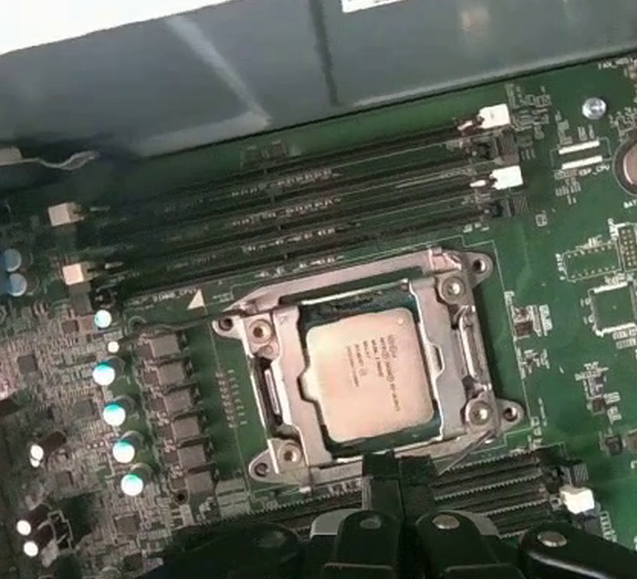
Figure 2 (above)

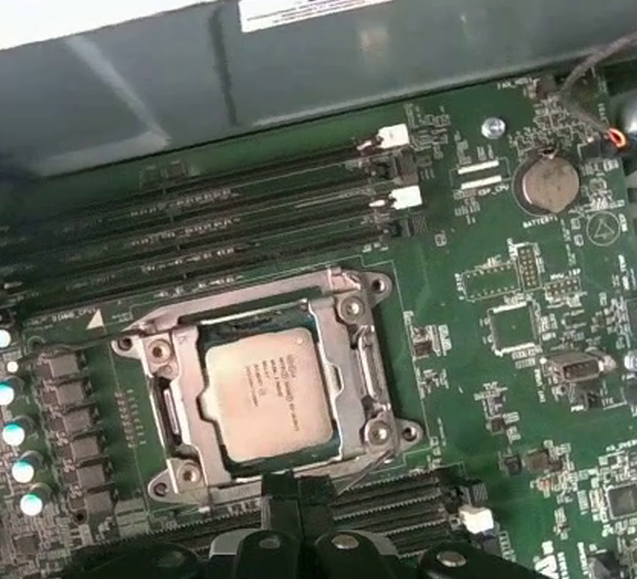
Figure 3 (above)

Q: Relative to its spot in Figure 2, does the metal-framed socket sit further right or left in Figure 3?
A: left
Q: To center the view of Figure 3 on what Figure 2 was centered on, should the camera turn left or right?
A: left
